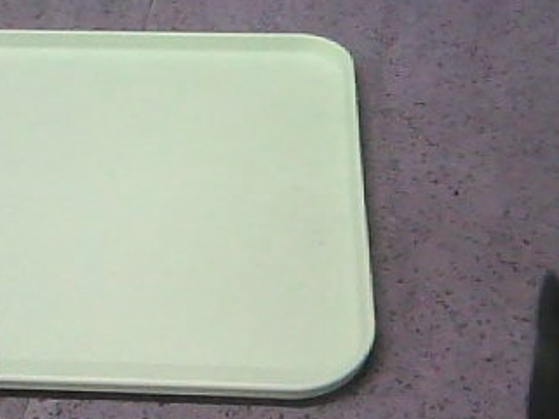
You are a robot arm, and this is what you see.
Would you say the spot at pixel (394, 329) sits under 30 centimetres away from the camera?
no
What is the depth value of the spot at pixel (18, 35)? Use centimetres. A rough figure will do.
about 53 centimetres
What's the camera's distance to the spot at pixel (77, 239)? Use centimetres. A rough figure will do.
about 41 centimetres
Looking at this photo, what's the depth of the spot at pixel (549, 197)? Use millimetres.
about 440 millimetres
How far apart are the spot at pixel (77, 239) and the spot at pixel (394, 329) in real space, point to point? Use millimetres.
about 155 millimetres
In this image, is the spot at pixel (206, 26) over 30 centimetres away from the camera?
yes
